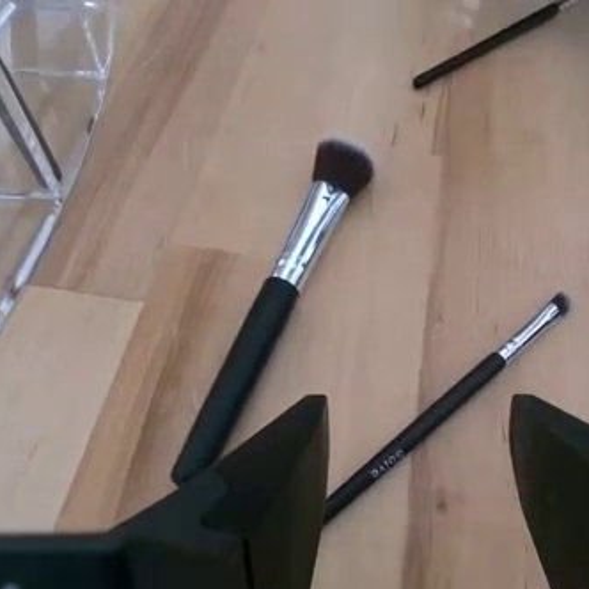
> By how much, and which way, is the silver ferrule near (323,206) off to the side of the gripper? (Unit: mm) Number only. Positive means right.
-27
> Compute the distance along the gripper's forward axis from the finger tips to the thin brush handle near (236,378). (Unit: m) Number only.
0.056
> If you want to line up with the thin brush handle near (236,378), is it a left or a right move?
left
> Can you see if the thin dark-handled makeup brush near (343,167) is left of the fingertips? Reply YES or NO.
YES
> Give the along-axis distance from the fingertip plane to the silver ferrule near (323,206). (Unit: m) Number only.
0.111
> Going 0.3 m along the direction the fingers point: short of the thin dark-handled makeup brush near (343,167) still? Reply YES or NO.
NO
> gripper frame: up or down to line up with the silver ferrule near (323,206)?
up
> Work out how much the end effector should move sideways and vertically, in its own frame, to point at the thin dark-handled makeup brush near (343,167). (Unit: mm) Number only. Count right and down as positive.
(-21, -38)
